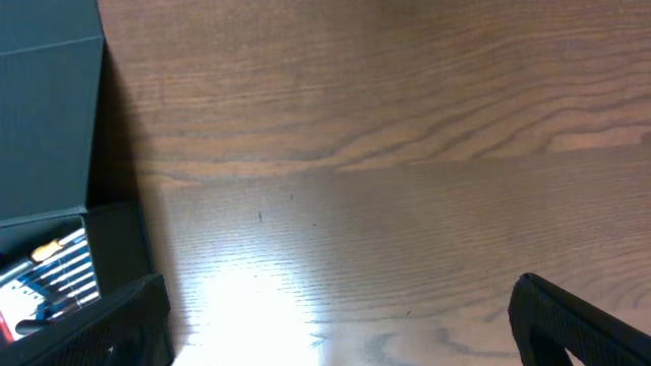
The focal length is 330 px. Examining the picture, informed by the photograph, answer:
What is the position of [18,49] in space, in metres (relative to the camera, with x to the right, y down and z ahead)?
(-0.307, -0.134, 0.331)

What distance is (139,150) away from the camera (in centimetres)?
33.9

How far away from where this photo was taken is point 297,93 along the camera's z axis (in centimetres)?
33.6

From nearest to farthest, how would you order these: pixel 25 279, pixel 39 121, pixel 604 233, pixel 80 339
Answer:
pixel 80 339
pixel 39 121
pixel 25 279
pixel 604 233

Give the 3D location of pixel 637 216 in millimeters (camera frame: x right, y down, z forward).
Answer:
(336, 37, 349)

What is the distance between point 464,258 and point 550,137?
0.510 feet

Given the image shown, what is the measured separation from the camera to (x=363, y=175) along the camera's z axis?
34.3cm

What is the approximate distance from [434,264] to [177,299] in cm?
31.4

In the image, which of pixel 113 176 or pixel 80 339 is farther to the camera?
pixel 113 176

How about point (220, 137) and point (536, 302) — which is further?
point (220, 137)

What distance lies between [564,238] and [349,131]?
257 millimetres

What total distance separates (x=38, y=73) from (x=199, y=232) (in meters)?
0.221

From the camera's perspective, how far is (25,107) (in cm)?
30.6

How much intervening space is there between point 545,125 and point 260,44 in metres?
0.306

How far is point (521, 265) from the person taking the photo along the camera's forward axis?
13.88 inches

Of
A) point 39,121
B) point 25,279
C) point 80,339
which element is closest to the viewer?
point 80,339

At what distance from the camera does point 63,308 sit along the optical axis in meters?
0.327

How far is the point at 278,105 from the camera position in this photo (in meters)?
0.337

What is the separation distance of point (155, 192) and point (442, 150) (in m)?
0.303

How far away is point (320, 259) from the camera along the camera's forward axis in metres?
0.350

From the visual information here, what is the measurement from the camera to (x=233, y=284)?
351 millimetres

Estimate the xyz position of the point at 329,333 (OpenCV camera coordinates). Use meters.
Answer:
(0.007, 0.165, 0.356)

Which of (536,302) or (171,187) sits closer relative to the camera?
(536,302)
